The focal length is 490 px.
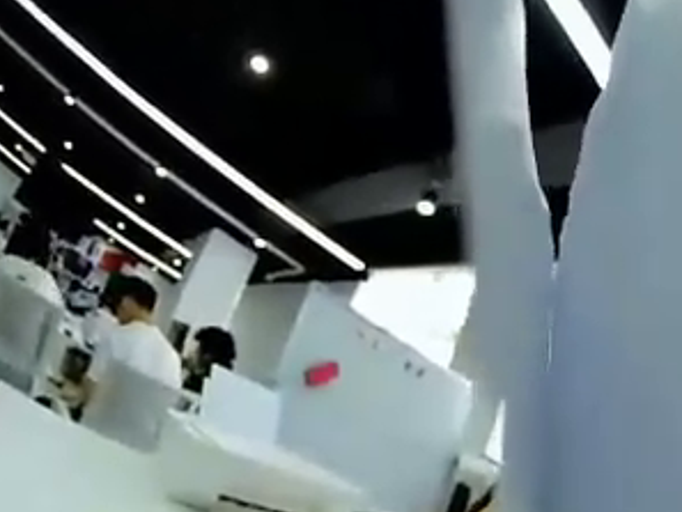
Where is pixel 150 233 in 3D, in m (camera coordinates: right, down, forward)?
(-2.908, -0.370, 6.860)

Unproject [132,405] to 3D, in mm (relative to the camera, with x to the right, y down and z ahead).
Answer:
(-809, 500, 1611)

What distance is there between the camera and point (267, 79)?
347.7cm

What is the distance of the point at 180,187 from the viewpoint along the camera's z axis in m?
5.765

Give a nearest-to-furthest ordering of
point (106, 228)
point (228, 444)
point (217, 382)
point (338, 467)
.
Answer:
point (228, 444)
point (217, 382)
point (338, 467)
point (106, 228)

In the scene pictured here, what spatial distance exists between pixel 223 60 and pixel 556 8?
2.650 meters

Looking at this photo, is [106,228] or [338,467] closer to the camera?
[338,467]

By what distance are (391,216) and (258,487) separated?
3781 millimetres

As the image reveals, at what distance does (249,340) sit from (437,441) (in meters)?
4.487

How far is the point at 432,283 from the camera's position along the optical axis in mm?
4634

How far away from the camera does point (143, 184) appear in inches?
247.85

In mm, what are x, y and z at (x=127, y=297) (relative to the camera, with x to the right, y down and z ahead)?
(-999, 159, 2059)

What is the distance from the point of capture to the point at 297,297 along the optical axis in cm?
588.1

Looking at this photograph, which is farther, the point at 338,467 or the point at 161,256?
the point at 161,256

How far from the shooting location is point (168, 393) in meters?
1.698

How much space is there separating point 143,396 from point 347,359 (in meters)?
0.812

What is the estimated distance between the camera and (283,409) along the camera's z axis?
1.319 meters

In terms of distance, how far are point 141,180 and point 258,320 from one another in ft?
8.284

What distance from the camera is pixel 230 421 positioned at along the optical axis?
3.754ft

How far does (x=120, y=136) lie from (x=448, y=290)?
13.796 feet

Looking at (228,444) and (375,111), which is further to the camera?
(375,111)

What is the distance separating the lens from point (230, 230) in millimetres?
6205

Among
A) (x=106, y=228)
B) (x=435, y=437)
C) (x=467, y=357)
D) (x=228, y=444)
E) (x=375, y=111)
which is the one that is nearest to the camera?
(x=228, y=444)
